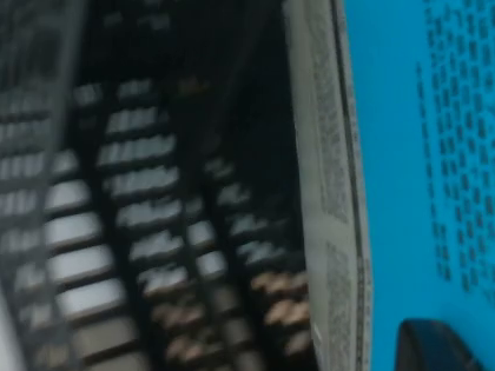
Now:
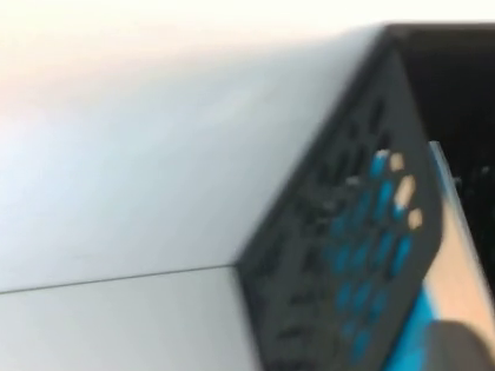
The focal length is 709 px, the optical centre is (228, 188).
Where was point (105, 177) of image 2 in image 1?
out of view
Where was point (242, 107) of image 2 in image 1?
out of view
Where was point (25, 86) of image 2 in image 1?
out of view
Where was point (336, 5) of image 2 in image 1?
out of view
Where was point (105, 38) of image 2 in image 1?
out of view
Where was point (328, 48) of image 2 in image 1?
out of view
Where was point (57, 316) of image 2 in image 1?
out of view
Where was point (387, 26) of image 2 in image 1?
out of view
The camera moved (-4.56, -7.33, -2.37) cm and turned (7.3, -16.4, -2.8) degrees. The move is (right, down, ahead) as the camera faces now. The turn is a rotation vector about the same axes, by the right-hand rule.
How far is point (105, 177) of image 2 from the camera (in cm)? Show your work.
Same point in image 1: out of view, so can't triangulate
Depth by eye ≈ 41.0 cm
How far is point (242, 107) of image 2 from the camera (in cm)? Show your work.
Same point in image 1: out of view, so can't triangulate
Depth by eye ≈ 37.9 cm
